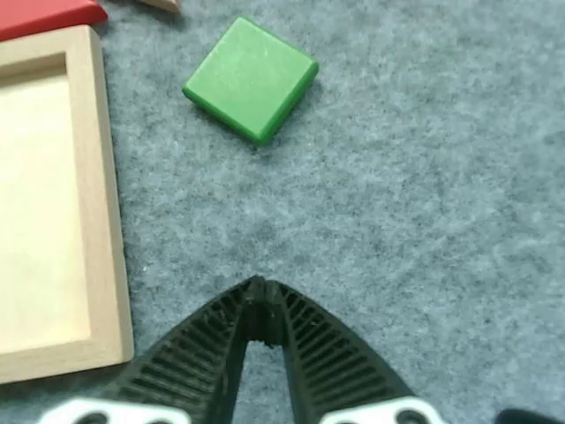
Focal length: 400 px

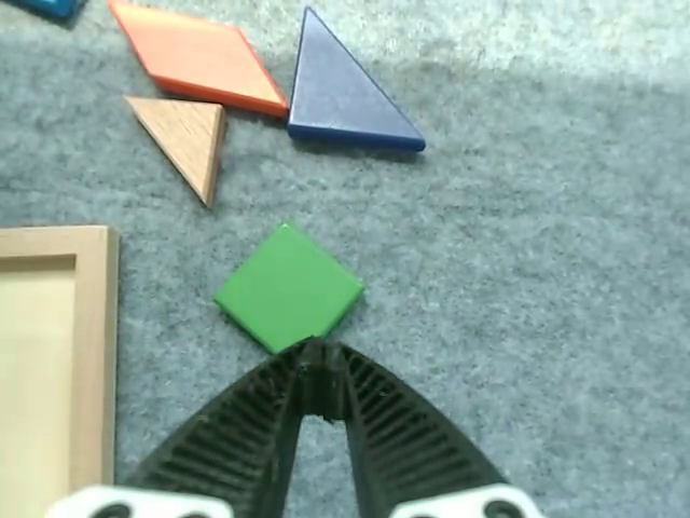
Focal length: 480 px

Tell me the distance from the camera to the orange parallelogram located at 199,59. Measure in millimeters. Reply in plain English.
Roughly 170 millimetres from the viewpoint.
